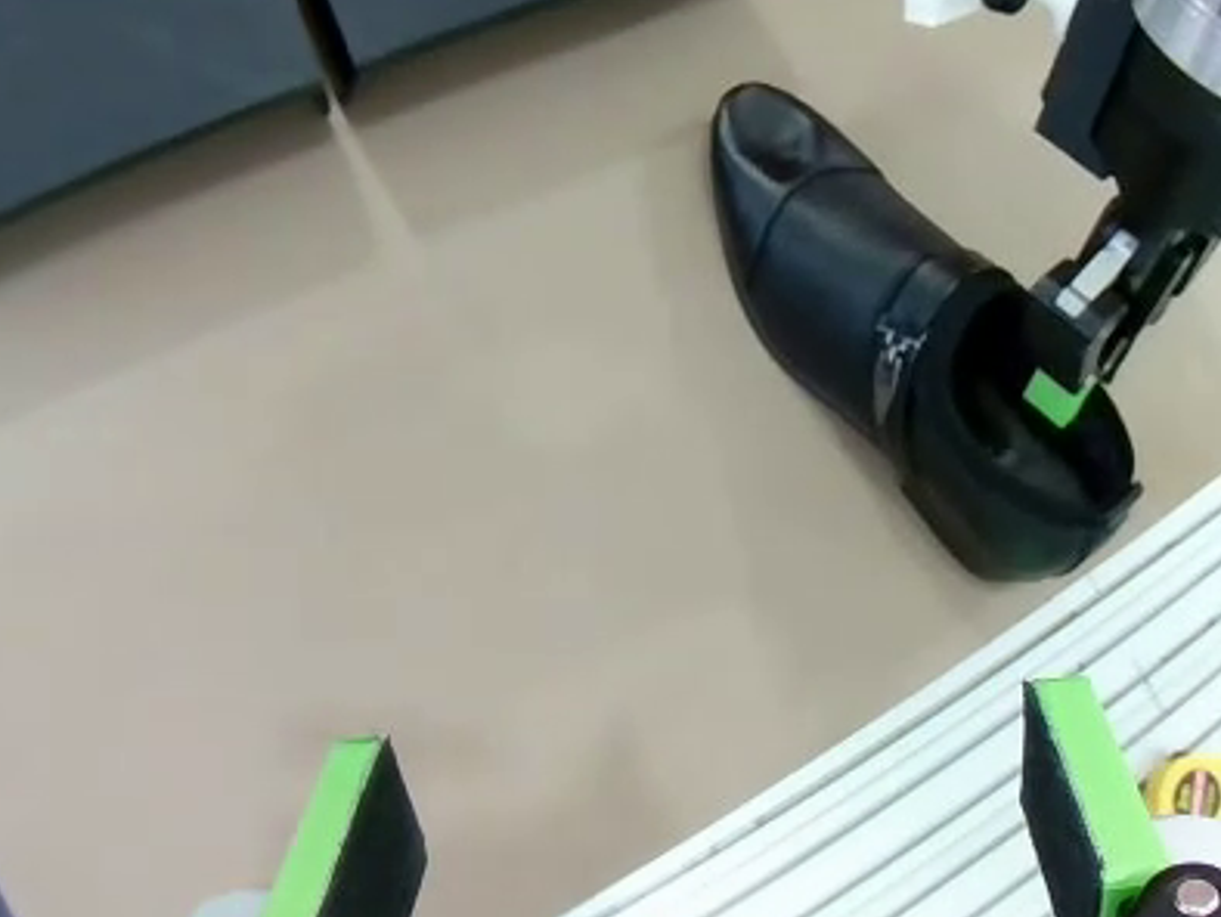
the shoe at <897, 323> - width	0.094 m.
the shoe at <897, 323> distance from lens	0.459 m.
